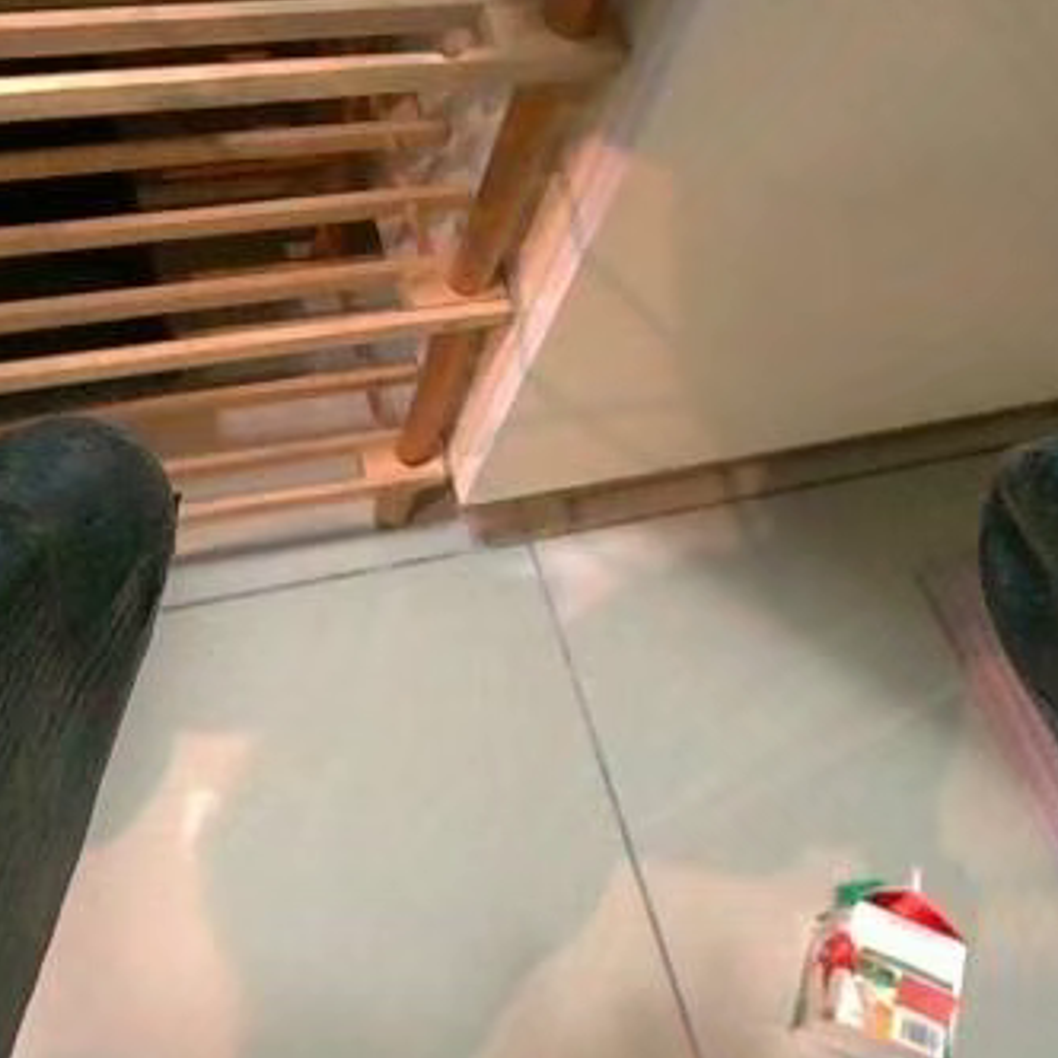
How broad is the small red-and-white carton @ (884, 970)?
A. 2 inches
B. 8 inches
C. 4 inches
Answer: C.
